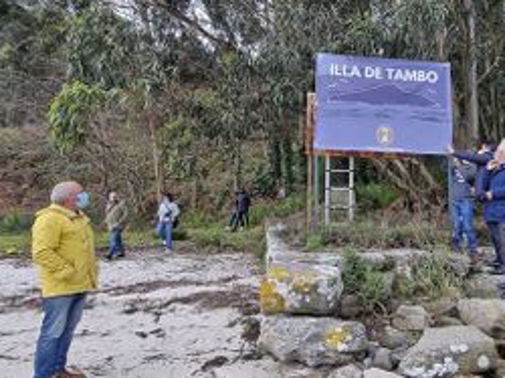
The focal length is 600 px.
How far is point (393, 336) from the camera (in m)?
4.75
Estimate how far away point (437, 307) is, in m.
5.12
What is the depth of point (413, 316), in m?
4.98
